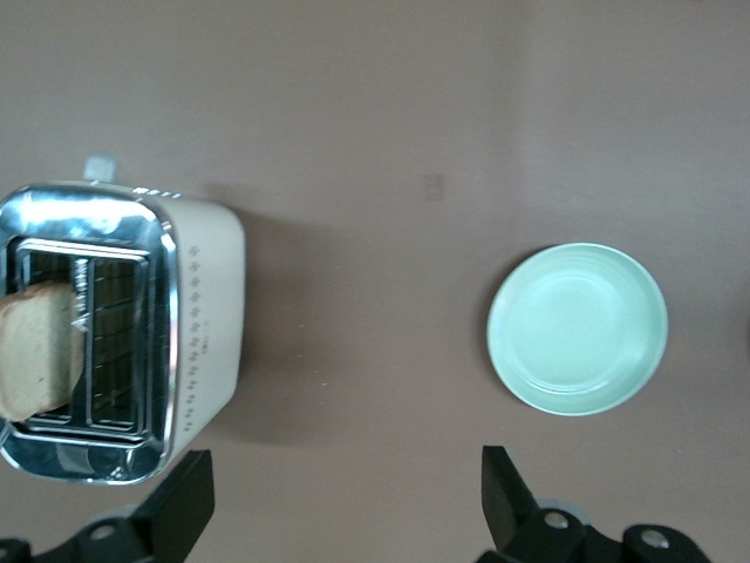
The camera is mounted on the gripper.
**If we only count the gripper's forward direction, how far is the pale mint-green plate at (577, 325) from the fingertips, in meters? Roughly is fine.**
0.36 meters

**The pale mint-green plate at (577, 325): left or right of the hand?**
Right

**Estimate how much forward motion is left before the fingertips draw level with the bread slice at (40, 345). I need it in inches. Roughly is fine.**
7 inches

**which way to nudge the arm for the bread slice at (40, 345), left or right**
Left

